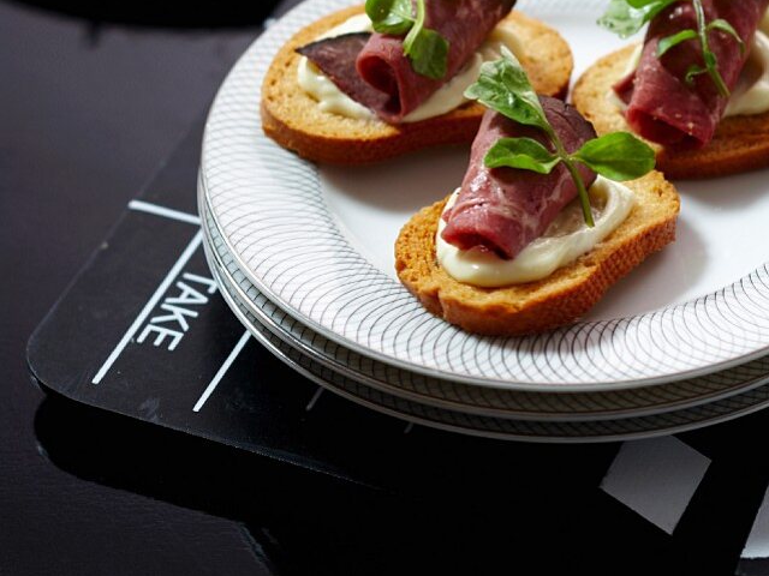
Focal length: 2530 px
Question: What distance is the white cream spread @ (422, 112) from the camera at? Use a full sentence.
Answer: From the lens, the white cream spread @ (422, 112) is about 58.8 centimetres away.

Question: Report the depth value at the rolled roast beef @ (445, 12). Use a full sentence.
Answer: Along the camera's viewing axis, the rolled roast beef @ (445, 12) is 59.1 centimetres out.

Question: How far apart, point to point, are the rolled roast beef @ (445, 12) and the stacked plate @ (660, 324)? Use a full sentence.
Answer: The distance separating the rolled roast beef @ (445, 12) and the stacked plate @ (660, 324) is roughly 9.8 centimetres.

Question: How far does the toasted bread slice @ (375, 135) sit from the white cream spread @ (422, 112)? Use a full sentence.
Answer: From the white cream spread @ (422, 112) to the toasted bread slice @ (375, 135) it is 1.2 centimetres.

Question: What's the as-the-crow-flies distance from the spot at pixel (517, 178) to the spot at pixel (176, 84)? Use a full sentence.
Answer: Taking depth into account, the spot at pixel (517, 178) and the spot at pixel (176, 84) are 15.5 centimetres apart.

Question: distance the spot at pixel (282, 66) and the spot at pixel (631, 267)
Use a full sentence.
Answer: The direct distance between the spot at pixel (282, 66) and the spot at pixel (631, 267) works out to 10.6 centimetres.

